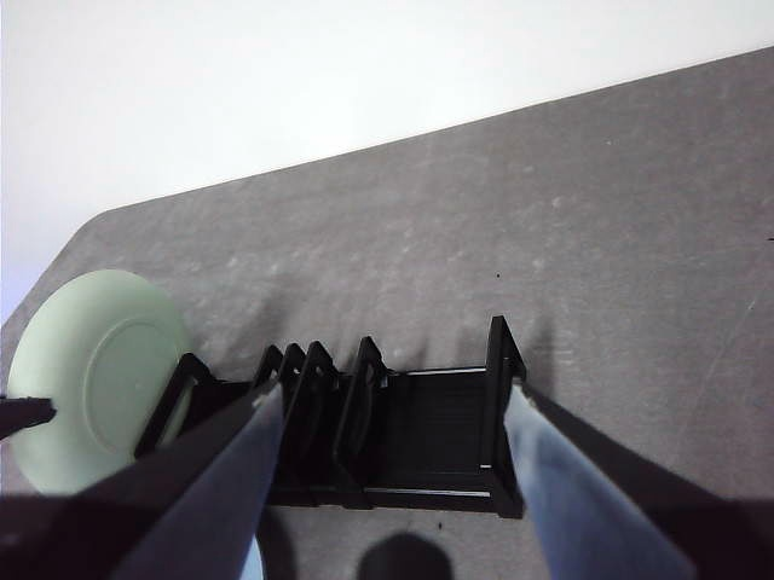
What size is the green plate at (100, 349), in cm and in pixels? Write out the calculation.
True size ≈ 17.1 cm
Edge pixels: (32, 483), (139, 278)
Apparent size = sqrt((139 - 32)^2 + (483 - 278)^2) = 231 px
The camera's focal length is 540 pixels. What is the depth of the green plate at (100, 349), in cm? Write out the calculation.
Distance = focal length * true size / apparent size = 540 * 17.1 / 231 = 40.0 cm
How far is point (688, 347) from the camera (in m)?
0.414
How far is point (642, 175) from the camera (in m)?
0.550
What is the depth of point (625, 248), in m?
0.499
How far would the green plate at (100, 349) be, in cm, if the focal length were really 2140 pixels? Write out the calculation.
Distance = focal length * true size / apparent size = 2140 * 17.1 / 231 = 158.4 cm
